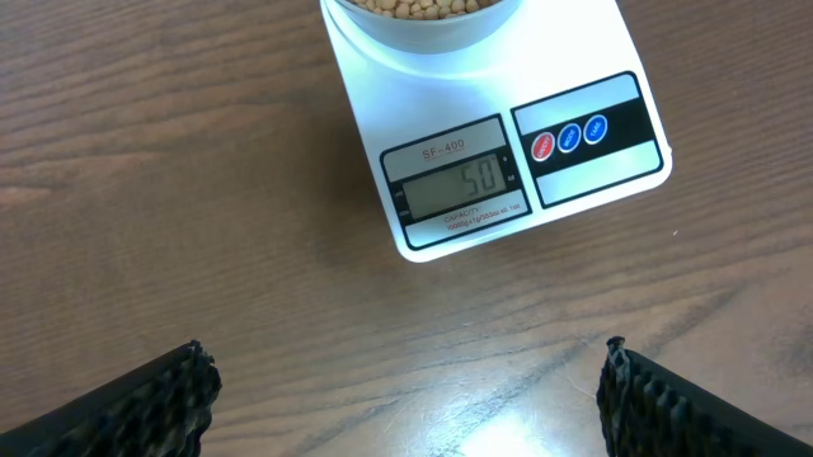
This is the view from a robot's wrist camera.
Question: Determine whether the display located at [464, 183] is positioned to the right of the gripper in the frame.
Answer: Yes

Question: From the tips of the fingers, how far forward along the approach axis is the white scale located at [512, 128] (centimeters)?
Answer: 15 cm

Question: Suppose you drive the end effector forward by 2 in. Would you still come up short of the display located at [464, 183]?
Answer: Yes

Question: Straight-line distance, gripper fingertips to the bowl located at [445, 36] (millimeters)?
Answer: 148 mm

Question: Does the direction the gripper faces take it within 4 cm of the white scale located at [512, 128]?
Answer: No

